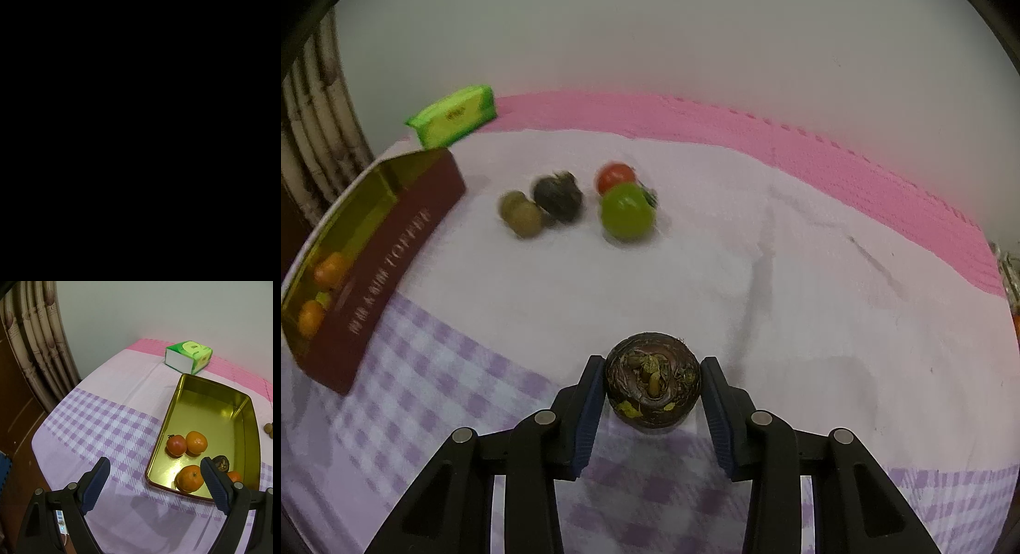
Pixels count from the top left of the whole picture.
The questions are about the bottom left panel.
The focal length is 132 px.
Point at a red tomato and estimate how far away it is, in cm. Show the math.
Pixel: (176, 445)
Edge pixels: (169, 437), (184, 452)
Span in the image = √((184 − 169)² + (452 − 437)²) = 21 px
Real span ≈ 3.5 cm
Depth = focal length × real span / span in the image = 132 × 3.5 / 21 = 22.0 cm
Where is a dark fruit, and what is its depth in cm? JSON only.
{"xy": [221, 463], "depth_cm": 18.9}
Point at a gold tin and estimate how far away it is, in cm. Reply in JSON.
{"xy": [198, 380], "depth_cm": 27.6}
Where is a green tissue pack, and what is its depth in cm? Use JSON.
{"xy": [188, 356], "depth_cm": 31.0}
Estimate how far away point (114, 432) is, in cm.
24.0
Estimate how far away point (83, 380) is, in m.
0.33
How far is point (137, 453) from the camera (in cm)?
21.8
